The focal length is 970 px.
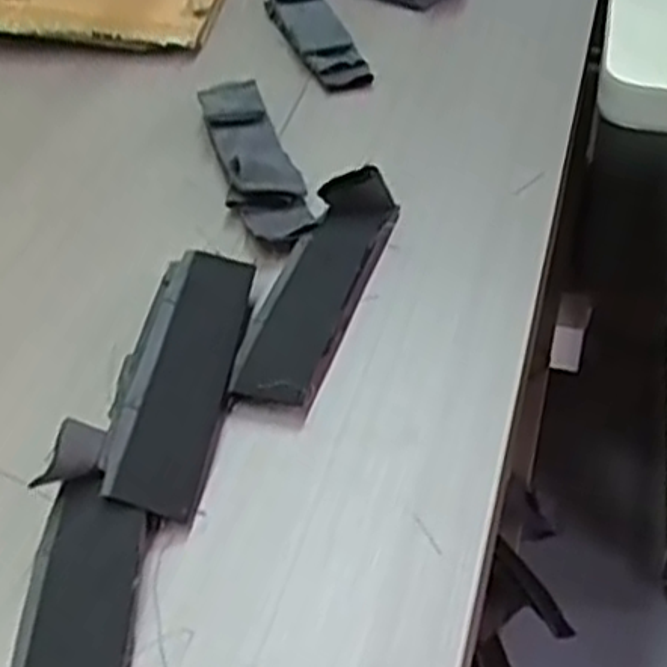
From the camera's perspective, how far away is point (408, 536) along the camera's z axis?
1.496 ft

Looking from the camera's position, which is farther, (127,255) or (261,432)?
(127,255)

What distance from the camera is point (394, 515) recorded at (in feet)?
1.523

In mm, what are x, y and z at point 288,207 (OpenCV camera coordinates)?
(-29, -84, 645)

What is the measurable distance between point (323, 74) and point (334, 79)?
0.041ft

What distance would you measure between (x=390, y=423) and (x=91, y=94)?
0.418 meters

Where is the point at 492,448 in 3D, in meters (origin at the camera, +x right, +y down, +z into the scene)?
(0.081, 0.059, 0.489)

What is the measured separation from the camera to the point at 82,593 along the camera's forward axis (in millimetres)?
419

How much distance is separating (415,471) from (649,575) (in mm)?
840

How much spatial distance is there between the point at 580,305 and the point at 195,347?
34.47 inches

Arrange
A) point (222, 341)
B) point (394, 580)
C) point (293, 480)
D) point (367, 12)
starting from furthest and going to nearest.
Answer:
1. point (367, 12)
2. point (222, 341)
3. point (293, 480)
4. point (394, 580)

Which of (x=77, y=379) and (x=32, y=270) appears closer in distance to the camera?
(x=77, y=379)

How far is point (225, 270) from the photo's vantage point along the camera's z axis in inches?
22.74

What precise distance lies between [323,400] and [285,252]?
0.423 feet

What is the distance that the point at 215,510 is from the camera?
1.521ft

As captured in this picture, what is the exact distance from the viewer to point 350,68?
780 mm

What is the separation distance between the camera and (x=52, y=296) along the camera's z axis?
60.0cm

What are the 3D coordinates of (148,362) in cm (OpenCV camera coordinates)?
(-9.5, 1.5, 50.4)

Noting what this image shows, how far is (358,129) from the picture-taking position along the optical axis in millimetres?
781

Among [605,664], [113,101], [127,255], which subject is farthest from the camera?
[605,664]

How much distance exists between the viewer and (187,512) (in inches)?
18.05

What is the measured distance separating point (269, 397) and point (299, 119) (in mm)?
348

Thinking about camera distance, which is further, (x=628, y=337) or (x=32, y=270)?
(x=628, y=337)
